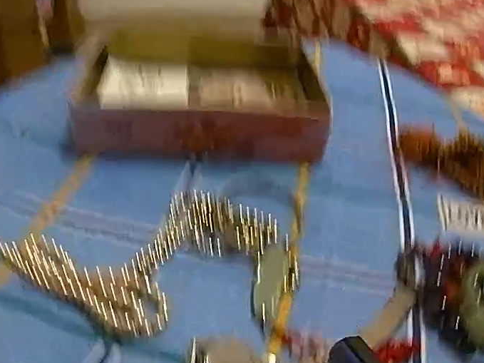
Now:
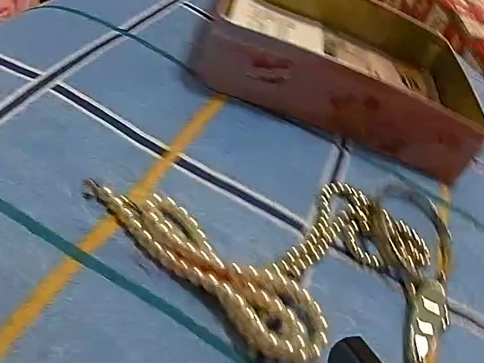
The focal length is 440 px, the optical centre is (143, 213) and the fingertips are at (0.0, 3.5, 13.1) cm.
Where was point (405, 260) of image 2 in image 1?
[249, 239]
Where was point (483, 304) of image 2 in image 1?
[349, 253]
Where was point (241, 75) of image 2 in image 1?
[101, 136]
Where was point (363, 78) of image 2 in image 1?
[191, 106]
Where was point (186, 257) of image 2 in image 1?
[58, 279]
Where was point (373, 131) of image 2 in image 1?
[220, 144]
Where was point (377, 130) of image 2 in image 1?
[223, 142]
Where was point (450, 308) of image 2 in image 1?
[304, 266]
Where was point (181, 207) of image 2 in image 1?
[57, 244]
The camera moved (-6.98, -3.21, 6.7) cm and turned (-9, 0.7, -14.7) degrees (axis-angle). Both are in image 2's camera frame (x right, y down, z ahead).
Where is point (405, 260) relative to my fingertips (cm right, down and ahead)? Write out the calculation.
In image 1: (249, 239)
Lens distortion: too large to triangulate
Estimated depth ≈ 18.8 cm
Right of the camera ≈ 12.9 cm
Down from the camera ≈ 2.3 cm
From the fingertips = (right, down, depth) − fingertips = (12.9, 2.3, 18.8) − (0.0, 3.5, 13.1) = (12.9, -1.2, 5.7) cm
Between the fingers? no
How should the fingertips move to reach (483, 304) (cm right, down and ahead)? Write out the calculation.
In image 1: (349, 253)
Lens distortion: too large to triangulate
Estimated depth ≈ 18.3 cm
Right of the camera ≈ 18.6 cm
Down from the camera ≈ 5.0 cm
From the fingertips = (right, down, depth) − fingertips = (18.6, 5.0, 18.3) − (0.0, 3.5, 13.1) = (18.6, 1.5, 5.2) cm
Between the fingers? no
